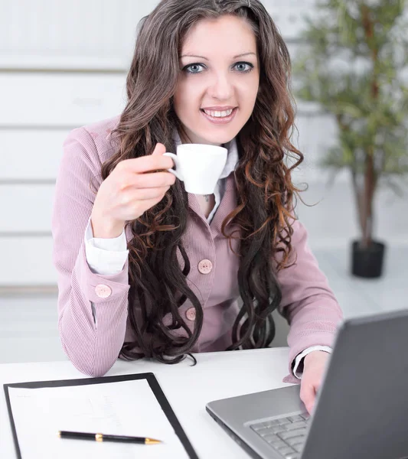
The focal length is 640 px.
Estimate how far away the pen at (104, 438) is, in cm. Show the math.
Edges: (59, 434), (161, 442)
Physical span across the view ≈ 14.8 cm
Span in the image = √((161 - 59)² + (442 - 434)²) = 102 px
Distance = focal length · physical span / span in the image = 640 · 14.8 / 102 = 92.9 cm
